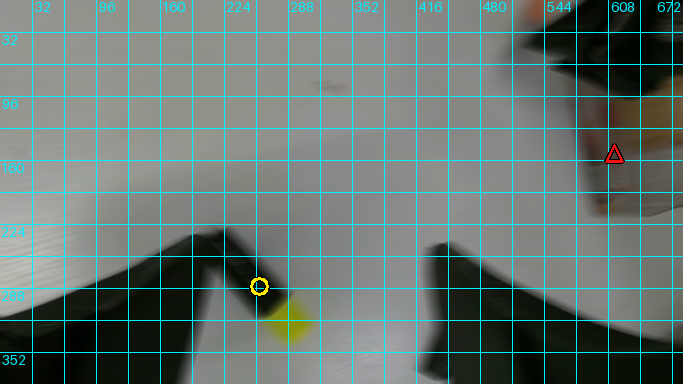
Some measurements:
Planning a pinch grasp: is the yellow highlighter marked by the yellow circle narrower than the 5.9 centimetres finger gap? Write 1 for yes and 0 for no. 1
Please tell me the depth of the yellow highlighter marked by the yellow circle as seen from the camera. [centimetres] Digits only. 35.0
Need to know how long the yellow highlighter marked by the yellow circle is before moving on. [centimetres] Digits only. 10.5
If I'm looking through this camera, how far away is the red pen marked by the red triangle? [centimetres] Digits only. 57.7
